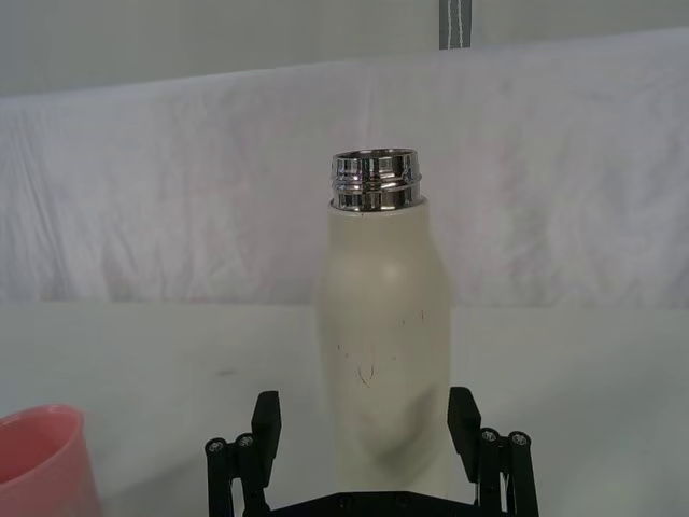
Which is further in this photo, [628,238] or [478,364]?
[628,238]

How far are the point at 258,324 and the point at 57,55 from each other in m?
0.777

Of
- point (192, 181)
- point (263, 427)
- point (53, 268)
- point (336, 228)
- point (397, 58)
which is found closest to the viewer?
point (263, 427)

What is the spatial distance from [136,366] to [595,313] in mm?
526

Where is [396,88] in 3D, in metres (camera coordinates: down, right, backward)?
(-0.221, 0.060, -0.528)

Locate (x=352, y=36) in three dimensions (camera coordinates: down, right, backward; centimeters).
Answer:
(-40.5, 0.7, -74.5)

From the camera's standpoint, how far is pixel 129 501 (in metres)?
0.296

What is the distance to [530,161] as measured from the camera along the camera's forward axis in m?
0.527

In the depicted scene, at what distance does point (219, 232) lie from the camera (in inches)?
25.28

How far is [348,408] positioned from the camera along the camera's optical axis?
0.663ft

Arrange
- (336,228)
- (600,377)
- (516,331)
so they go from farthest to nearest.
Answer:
(516,331) → (600,377) → (336,228)

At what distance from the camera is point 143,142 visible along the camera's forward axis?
2.024ft

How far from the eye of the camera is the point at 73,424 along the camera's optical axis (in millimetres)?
257

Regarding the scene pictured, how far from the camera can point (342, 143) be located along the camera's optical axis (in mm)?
560

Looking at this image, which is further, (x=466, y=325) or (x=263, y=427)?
(x=466, y=325)

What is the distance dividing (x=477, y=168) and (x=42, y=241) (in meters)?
0.707

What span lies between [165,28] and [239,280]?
53.9 cm

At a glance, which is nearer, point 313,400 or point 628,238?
point 313,400

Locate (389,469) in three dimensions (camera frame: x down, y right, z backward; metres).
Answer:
(0.099, 0.020, -0.205)

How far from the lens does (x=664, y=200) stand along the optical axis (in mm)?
514

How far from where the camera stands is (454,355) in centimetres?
43.7

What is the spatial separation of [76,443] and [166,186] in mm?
466

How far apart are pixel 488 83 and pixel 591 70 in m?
0.115
